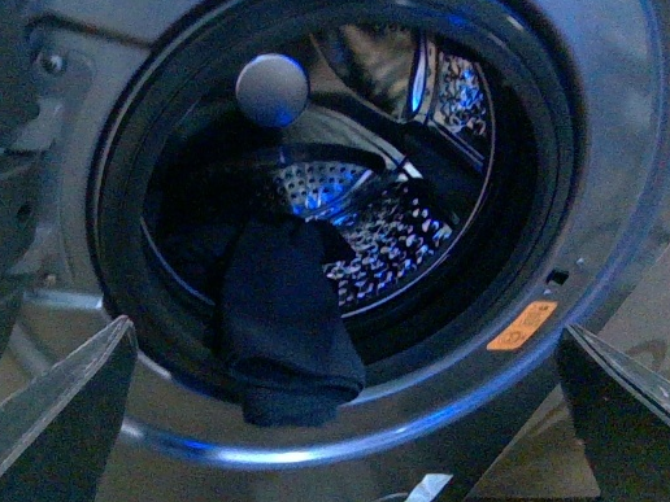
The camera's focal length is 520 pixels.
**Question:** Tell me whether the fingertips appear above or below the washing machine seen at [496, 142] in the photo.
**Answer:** below

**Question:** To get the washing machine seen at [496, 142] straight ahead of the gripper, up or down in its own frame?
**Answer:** down

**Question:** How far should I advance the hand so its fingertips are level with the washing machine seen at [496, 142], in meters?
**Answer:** 0.340

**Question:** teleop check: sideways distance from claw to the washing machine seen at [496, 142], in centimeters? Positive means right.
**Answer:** 16.2

